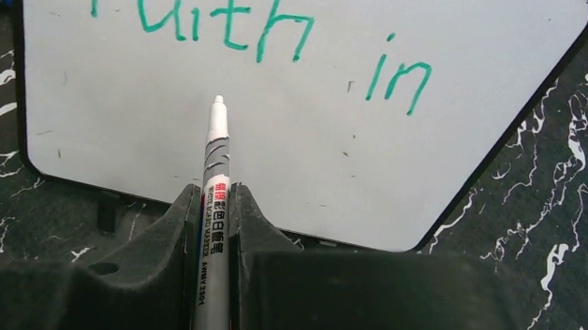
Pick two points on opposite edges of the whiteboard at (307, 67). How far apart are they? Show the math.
Actual size ≈ 29.0 cm
Endpoints: (17, 2), (523, 116)
Size in the image = √((523 − 17)² + (116 − 2)²) = 519 px
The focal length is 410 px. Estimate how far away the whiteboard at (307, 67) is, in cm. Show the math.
Depth = focal length × actual size ÷ size in the image = 410 × 29.0 ÷ 519 = 22.9 cm
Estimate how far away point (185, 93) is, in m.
0.24
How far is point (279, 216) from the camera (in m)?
0.29
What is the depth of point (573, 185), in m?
0.39
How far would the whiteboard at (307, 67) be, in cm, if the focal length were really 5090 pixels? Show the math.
Depth = focal length × actual size ÷ size in the image = 5090 × 29.0 ÷ 519 = 284.4 cm
